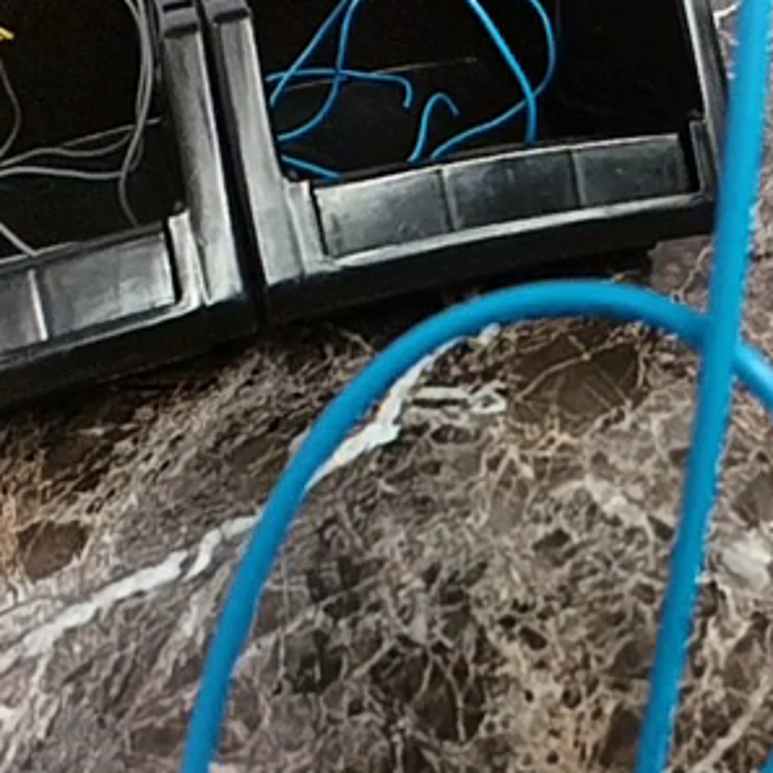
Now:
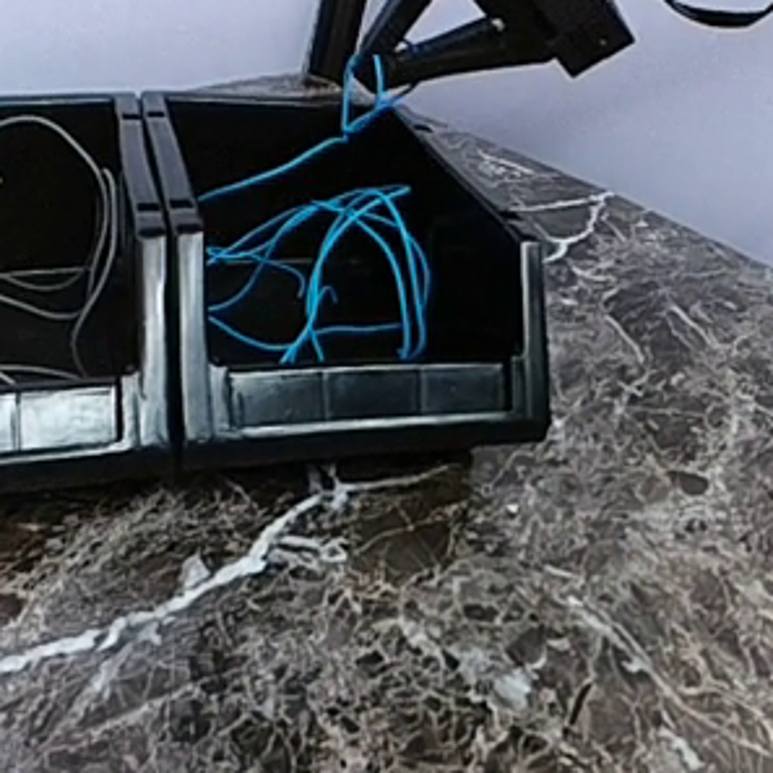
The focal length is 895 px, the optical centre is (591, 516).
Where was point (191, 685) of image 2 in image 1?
[311, 610]
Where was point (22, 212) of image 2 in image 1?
[59, 74]
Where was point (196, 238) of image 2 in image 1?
[242, 26]
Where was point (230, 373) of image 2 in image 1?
[315, 189]
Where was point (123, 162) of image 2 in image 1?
out of view
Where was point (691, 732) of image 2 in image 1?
out of view
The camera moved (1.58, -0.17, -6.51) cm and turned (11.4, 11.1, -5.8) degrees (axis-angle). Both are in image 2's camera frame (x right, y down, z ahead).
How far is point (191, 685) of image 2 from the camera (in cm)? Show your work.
Match in image 1: (311, 610)
Lens distortion: too large to triangulate
Estimated depth: about 20.7 cm
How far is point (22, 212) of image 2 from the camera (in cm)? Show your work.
Match in image 1: (59, 74)
Lens distortion: too large to triangulate
Estimated depth: about 29.8 cm
